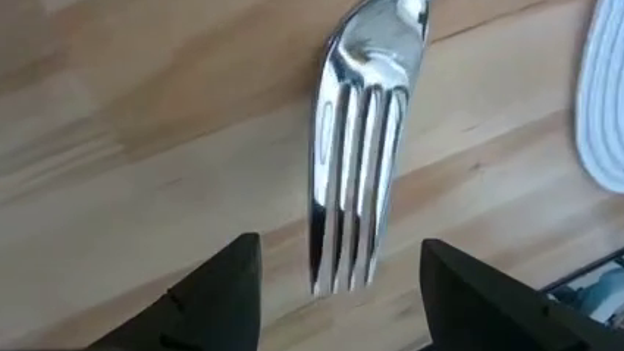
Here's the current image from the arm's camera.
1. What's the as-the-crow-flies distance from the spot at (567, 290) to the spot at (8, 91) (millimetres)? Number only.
354
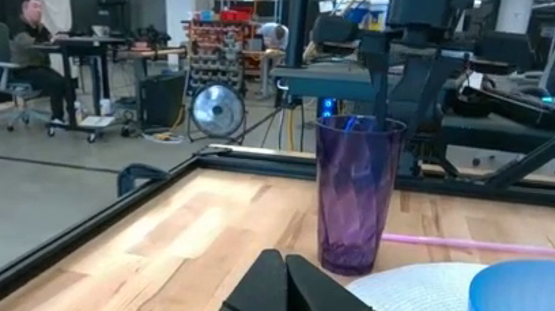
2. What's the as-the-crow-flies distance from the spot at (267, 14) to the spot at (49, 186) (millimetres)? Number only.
2382
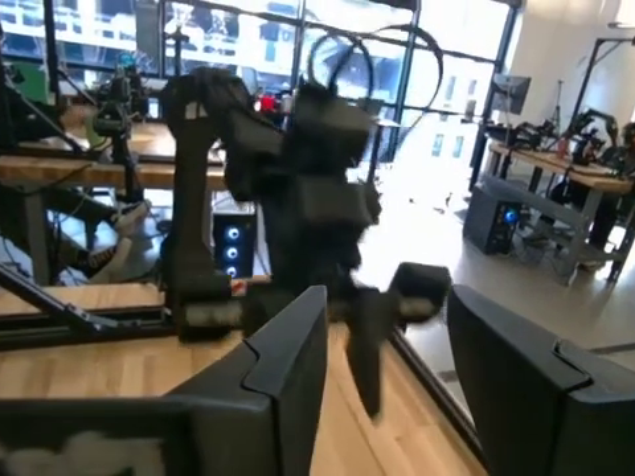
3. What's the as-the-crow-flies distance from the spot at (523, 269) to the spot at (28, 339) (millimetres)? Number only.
3359
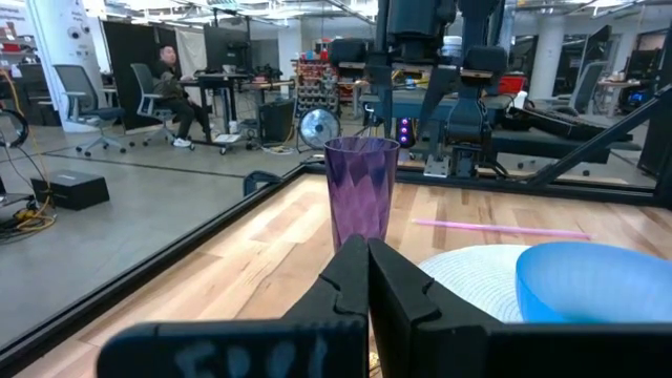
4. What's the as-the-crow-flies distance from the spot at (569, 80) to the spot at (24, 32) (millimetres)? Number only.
5708
